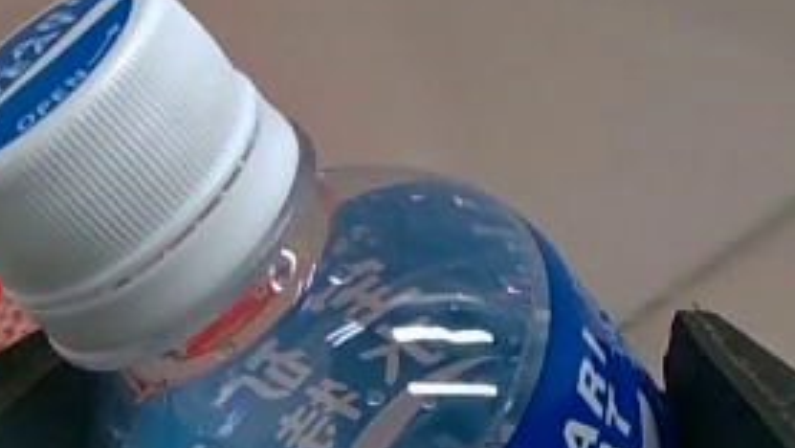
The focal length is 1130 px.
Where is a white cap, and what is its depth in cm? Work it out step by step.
Position in the image: (107, 168)
Edge pixels: (4, 283), (225, 61)
Size in the image = √((225 − 4)² + (283 − 61)²) = 313 px
True size ≈ 2.8 cm
Depth = focal length × true size / size in the image = 1130 × 2.8 / 313 = 10.1 cm
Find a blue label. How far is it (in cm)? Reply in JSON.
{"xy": [44, 64], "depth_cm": 10.4}
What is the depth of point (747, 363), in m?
0.119
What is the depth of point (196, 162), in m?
0.101
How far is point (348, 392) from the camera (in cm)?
10.8
